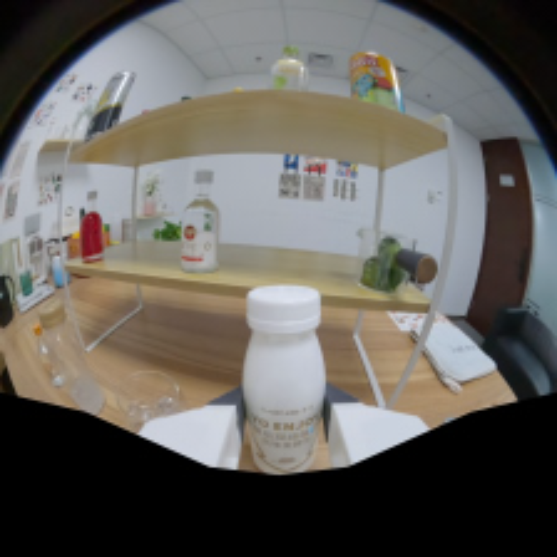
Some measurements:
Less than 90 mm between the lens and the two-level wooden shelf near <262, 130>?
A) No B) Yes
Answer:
A)
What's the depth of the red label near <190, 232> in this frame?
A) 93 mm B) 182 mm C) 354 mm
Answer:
B)
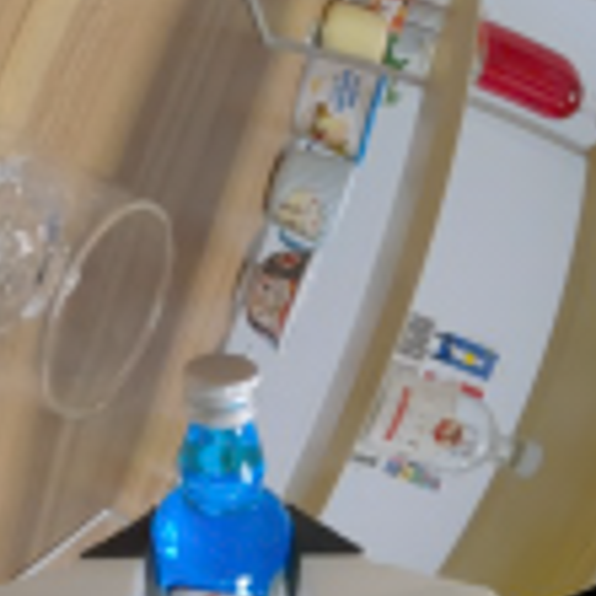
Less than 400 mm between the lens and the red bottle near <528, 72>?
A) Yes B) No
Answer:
A)
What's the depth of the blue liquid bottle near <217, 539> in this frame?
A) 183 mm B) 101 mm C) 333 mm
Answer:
B)
